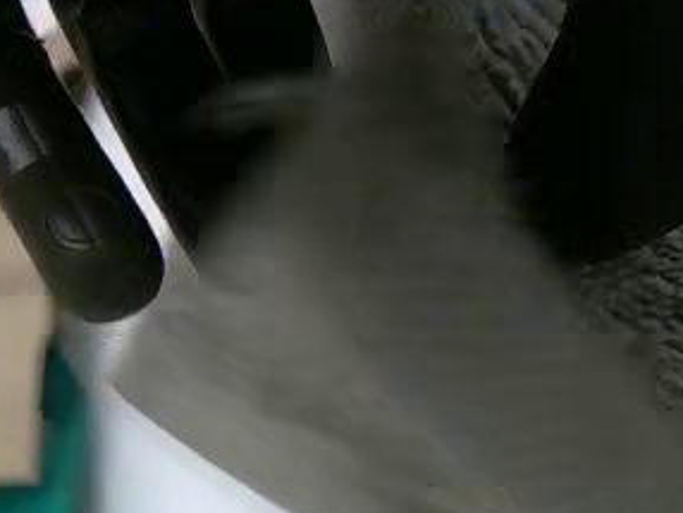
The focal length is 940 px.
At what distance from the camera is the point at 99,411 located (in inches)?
12.91

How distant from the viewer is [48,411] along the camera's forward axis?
32.3cm

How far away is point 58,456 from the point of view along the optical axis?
307mm

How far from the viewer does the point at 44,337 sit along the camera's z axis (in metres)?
0.295
